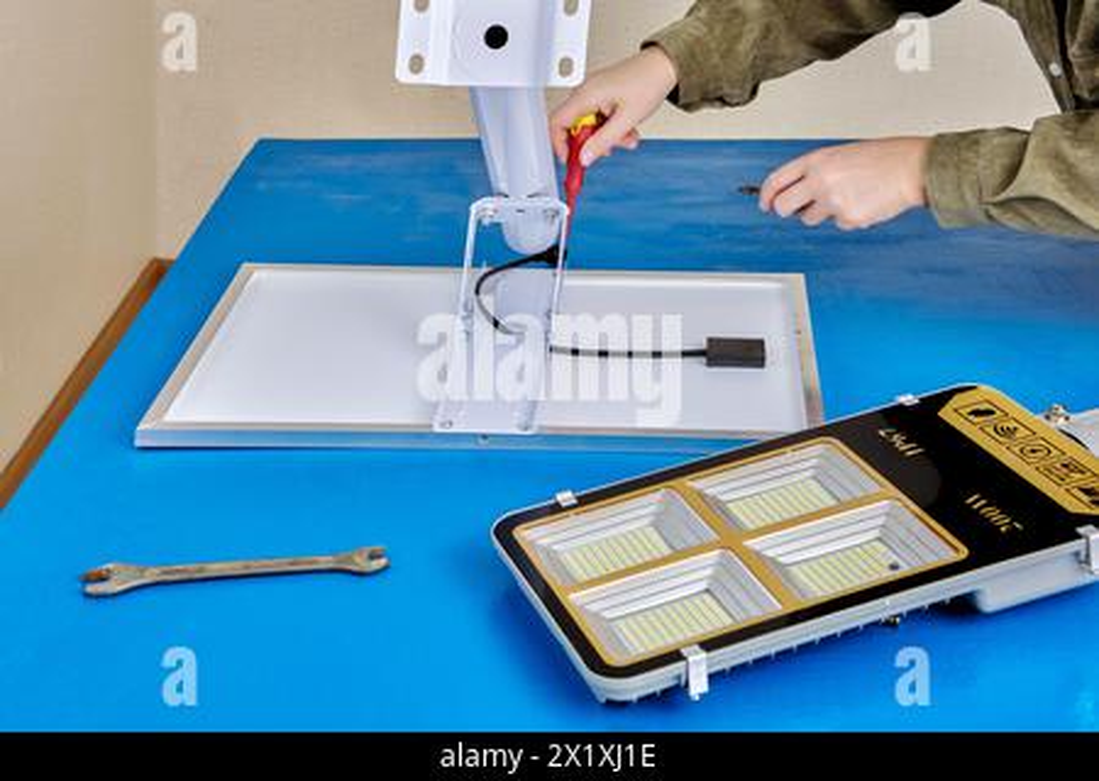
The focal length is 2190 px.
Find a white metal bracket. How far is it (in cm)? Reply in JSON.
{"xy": [494, 355], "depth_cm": 151.6}
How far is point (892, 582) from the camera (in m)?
1.214
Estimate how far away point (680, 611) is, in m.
1.226
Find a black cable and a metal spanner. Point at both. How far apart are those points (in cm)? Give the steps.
Black cable: pixel (575, 350), depth ≈ 153.0 cm
Metal spanner: pixel (228, 569), depth ≈ 128.2 cm
Difference across the image ≈ 24.5 cm
Depth difference = 153.0 − 128.2 = 24.8 cm
Total distance = √(difference across the image² + depth difference²) = √(24.5² + 24.8²) = 34.9 cm
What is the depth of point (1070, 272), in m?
1.648
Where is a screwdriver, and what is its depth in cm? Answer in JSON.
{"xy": [577, 164], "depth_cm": 156.0}
